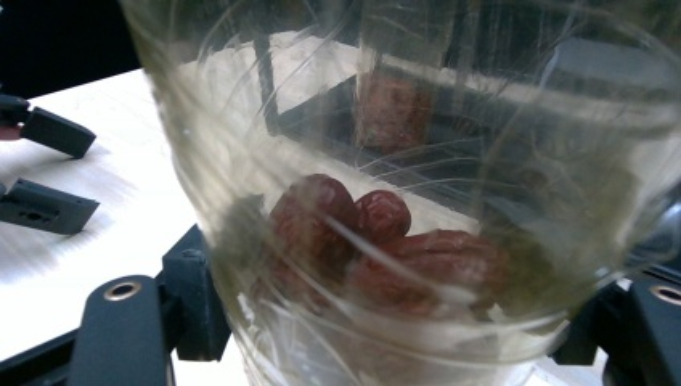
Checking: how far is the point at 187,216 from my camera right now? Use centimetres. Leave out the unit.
22.6

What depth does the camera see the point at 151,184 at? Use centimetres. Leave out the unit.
25.1

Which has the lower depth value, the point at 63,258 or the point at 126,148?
point at 63,258

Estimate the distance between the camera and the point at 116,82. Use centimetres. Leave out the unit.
39.6

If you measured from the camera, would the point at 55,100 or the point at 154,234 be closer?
point at 154,234

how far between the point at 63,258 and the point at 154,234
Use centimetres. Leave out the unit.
4.8

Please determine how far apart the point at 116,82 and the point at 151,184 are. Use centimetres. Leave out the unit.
22.2

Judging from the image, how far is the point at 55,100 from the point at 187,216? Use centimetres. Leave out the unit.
25.2

